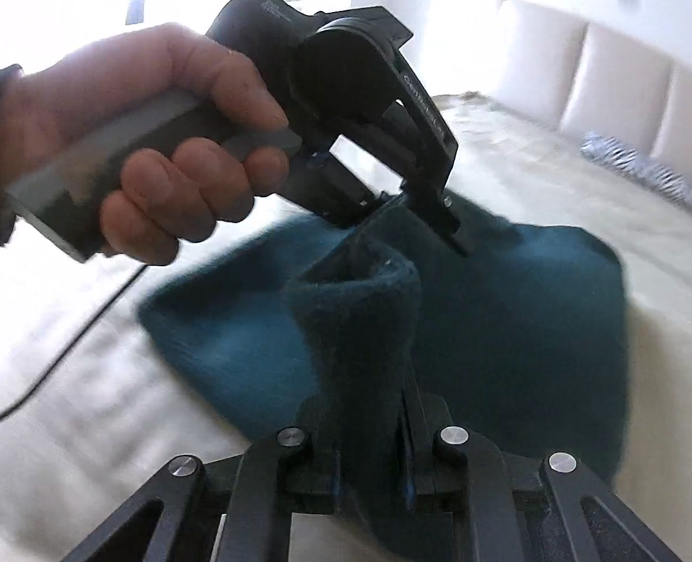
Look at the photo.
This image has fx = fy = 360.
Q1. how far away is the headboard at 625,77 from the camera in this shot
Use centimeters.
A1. 92.7

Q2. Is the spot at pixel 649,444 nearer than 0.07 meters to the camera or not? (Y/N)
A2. N

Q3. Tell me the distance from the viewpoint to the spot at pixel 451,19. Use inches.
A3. 55.0

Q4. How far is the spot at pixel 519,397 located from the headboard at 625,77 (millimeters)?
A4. 1541

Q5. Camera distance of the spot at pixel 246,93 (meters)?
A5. 0.114

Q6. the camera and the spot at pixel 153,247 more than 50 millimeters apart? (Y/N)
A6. Y

